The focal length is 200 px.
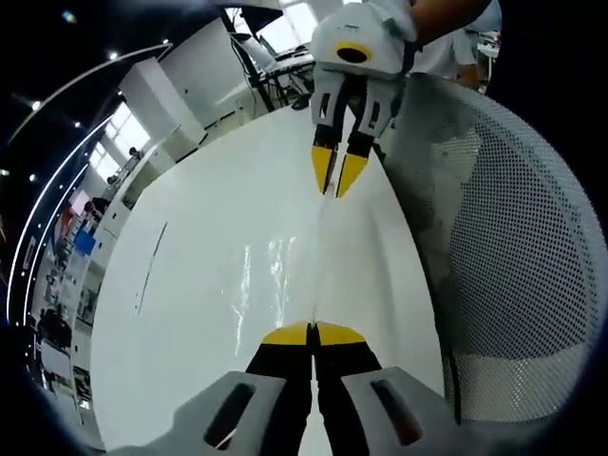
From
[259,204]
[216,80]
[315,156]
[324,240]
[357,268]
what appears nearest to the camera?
[315,156]

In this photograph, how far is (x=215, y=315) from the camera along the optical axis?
0.267 m

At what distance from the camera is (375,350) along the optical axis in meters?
0.176

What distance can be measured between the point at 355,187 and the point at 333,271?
0.143 meters

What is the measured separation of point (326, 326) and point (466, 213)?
7.01 inches

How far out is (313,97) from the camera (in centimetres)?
17.1

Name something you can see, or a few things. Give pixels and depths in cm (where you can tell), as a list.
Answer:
- white mesh-backed chair [513,257]
- clear plastic zip bag [286,261]
- long white glossy table [191,285]: 32.2 cm

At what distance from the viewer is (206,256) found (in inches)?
13.75

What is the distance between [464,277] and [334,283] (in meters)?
0.152

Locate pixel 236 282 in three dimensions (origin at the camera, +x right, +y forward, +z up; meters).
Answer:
(-0.114, 0.289, -0.082)

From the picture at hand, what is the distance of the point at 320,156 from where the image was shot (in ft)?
0.645

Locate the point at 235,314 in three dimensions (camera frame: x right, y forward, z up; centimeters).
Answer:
(-10.8, 25.7, -12.3)

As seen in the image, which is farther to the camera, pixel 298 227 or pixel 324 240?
pixel 298 227

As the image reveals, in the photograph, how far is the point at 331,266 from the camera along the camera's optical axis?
0.252 metres

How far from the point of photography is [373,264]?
0.232 meters

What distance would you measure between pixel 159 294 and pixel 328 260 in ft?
1.281

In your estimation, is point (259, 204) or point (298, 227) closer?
point (298, 227)

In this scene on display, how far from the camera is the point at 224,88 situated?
3514 millimetres
